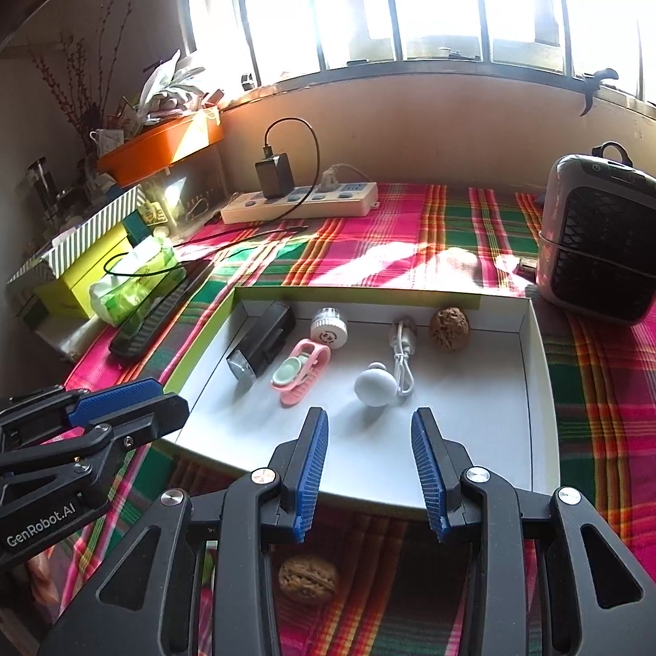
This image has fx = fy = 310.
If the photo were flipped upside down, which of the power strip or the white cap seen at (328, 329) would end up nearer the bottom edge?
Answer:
the power strip
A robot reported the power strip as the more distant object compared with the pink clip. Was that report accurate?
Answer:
yes
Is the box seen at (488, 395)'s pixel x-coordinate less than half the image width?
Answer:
no
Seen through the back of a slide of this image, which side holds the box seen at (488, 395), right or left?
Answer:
left
